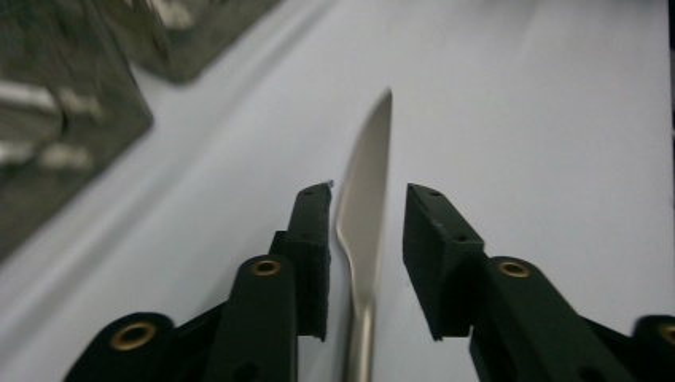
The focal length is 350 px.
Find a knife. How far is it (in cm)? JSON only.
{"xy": [363, 188], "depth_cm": 17.1}
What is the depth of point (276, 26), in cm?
22.4
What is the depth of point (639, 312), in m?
0.153
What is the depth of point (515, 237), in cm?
16.6
